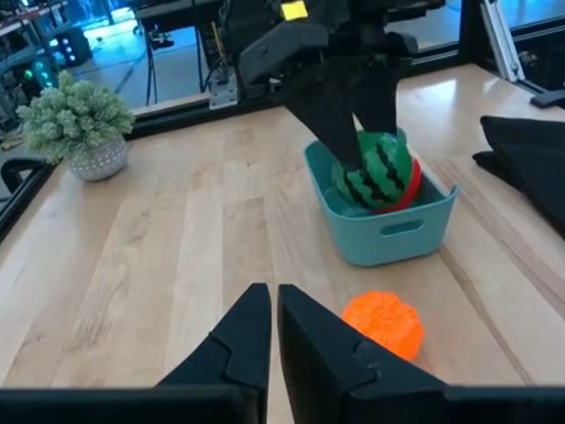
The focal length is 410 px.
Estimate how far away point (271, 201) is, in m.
0.47
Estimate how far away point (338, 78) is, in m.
0.28
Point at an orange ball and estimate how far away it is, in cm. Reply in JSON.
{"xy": [385, 318], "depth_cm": 26.2}
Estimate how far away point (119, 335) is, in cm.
35.5
